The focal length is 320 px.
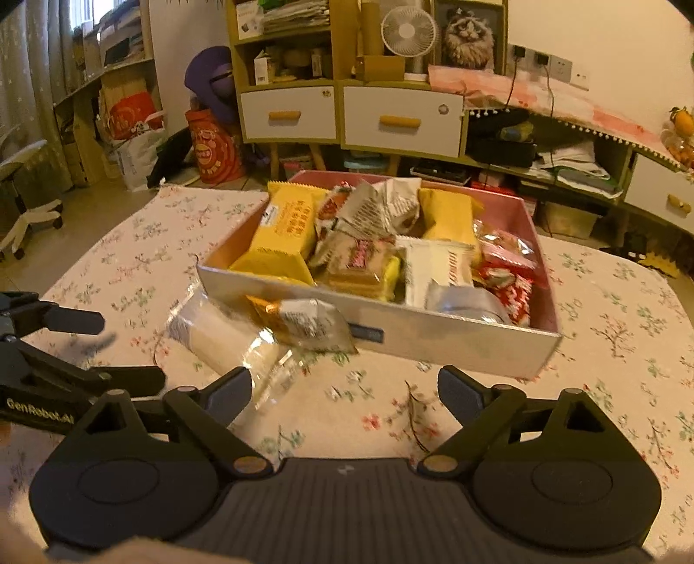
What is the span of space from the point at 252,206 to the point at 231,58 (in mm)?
1045

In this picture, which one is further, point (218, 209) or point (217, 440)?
point (218, 209)

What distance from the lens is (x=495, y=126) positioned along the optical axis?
0.76 metres

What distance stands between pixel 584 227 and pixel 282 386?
3.710ft

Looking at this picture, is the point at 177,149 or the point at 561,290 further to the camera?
the point at 177,149

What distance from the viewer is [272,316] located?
0.20 metres

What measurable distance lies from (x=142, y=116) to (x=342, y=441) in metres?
1.69

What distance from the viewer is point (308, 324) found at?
0.627 ft

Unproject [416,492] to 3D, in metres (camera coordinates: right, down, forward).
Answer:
(0.012, 0.034, 0.047)

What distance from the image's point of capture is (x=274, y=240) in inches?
9.87

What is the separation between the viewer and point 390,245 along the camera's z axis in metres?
0.23

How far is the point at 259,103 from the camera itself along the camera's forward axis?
0.97 m

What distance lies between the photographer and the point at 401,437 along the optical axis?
6.74 inches

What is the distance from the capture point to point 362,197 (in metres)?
0.23

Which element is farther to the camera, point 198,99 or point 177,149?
point 177,149

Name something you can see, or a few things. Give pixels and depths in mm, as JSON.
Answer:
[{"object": "small orange-and-white packet", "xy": [304, 321], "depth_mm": 191}, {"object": "long yellow packet", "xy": [282, 234], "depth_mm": 254}, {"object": "shallow box", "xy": [456, 343], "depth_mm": 189}]

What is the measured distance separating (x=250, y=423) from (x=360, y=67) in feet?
3.28

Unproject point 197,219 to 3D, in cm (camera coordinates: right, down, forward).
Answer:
(-19.3, -10.0, 38.4)
